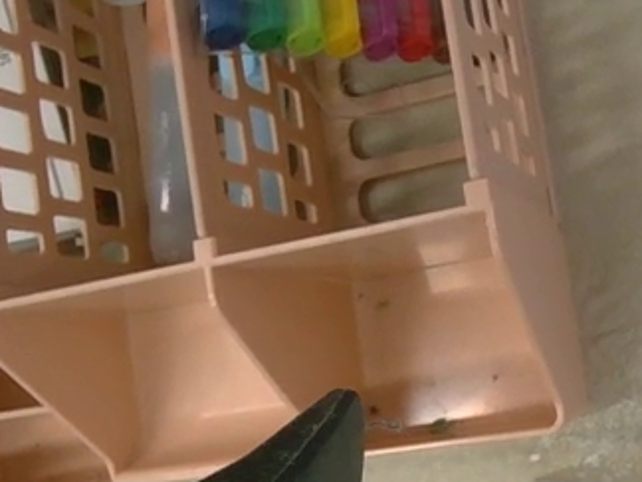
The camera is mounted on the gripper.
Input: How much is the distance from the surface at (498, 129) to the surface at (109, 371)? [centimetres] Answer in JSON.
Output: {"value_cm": 16.6}
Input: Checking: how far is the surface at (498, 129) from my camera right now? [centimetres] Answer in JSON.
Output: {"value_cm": 24.4}
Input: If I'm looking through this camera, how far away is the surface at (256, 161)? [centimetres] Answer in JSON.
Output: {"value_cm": 28.5}
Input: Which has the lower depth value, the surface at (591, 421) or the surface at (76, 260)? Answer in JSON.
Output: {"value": "surface at (591, 421)"}
